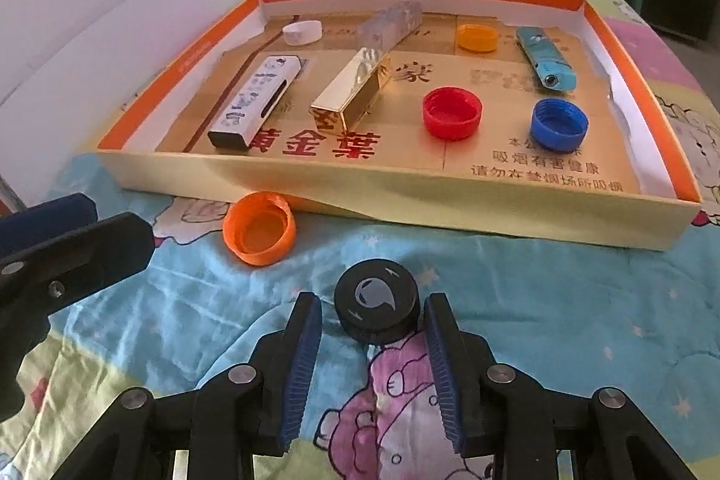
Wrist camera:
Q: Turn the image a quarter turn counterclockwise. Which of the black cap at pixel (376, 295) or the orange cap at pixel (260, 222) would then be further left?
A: the orange cap
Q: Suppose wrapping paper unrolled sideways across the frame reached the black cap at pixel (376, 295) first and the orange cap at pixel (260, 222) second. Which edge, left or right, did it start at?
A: right
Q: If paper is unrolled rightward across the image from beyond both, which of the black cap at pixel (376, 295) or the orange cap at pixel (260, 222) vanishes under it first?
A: the orange cap
